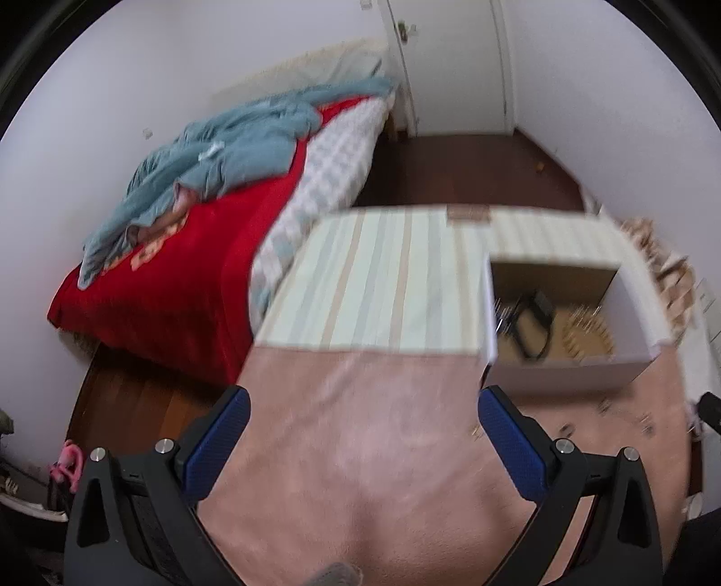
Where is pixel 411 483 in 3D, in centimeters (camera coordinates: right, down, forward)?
(4.3, 15.8, 20.8)

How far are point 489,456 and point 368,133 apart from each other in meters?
1.079

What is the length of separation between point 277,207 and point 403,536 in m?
0.539

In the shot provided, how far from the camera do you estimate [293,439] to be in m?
0.257

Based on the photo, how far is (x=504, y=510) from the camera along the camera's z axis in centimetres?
16.8

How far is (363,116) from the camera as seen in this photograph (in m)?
1.017

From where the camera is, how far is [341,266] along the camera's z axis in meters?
0.406

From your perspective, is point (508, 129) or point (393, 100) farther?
point (508, 129)

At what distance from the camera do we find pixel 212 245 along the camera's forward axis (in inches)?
17.00

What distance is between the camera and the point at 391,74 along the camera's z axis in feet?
4.970

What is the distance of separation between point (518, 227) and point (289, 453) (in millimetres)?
448

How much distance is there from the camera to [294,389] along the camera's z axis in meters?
0.294

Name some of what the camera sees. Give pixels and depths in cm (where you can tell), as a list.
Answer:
- striped tabletop [382, 279]: 37.1 cm
- bead bracelet [586, 335]
- white door [454, 68]
- black band [534, 322]
- white cardboard box [563, 372]: 18.3 cm

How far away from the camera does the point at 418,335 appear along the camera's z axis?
30.5 cm

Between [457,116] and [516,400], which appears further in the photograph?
[457,116]

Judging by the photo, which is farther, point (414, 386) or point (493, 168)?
point (493, 168)

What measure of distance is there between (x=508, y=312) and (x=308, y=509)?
29.7 centimetres

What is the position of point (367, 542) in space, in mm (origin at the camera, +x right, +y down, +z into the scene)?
(4, 208, 178)
